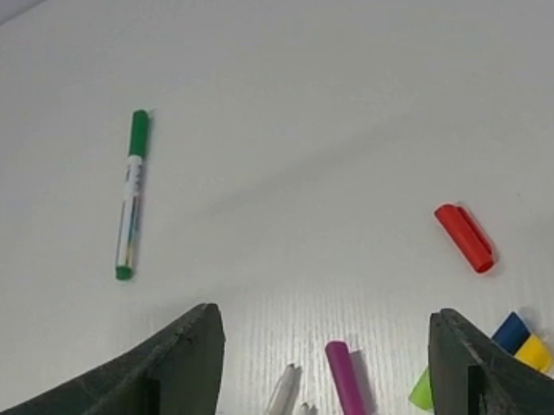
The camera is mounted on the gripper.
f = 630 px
Q: If the camera panned right, would the dark blue cap at [510, 331]'s distance from the centre of the view grow?
A: no
Q: Always grabbing the rightmost remaining item in view, which of the stubby magenta plastic cap at [346, 380] or the dark blue cap at [510, 331] gets picked second?
A: the stubby magenta plastic cap
Q: Which side should I shove the red cap at [465, 237] from, left or right, so it slides out of the frame across the closer side edge?
A: left
Q: Suppose a straight sweep across the picture passes the stubby magenta plastic cap at [346, 380] and then the red cap at [465, 237]. Does it end on the left or right side?
A: right
